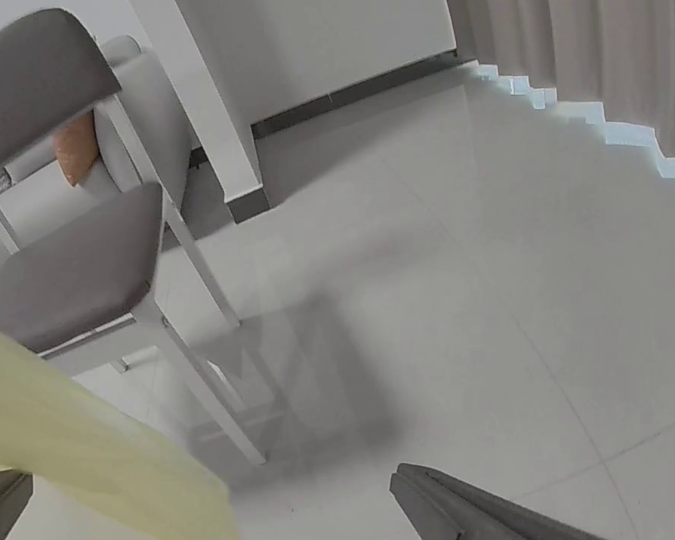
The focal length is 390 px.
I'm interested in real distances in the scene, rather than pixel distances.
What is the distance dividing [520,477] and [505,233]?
568 mm

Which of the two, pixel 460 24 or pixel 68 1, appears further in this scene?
pixel 460 24

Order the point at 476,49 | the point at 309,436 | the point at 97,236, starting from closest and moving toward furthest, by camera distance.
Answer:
the point at 97,236 → the point at 309,436 → the point at 476,49

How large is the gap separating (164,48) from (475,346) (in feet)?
3.506

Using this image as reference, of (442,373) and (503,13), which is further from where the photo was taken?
(503,13)

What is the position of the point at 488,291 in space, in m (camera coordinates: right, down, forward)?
(0.315, 0.043, 0.834)

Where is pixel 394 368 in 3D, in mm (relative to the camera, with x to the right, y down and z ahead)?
(112, 182, 749)

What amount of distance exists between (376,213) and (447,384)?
1.916 ft

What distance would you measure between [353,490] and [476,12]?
1.849 metres

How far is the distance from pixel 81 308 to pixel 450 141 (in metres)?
1.298

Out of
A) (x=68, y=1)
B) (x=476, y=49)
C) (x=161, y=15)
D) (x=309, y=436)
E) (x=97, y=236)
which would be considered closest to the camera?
(x=97, y=236)

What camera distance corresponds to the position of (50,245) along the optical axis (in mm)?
543

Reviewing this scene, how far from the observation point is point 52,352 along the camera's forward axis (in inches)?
15.22

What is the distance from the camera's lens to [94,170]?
3.420 feet

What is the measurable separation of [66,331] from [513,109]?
1.595m

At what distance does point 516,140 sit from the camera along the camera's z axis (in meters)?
1.261

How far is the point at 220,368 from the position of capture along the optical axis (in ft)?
2.755

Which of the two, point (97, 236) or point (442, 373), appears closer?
point (97, 236)

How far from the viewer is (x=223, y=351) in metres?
0.876

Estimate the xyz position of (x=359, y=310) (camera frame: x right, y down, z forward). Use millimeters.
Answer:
(49, 87, 884)

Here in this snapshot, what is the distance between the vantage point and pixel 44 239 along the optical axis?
583 mm

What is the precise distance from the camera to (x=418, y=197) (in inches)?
45.55

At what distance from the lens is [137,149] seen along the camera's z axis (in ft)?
2.044
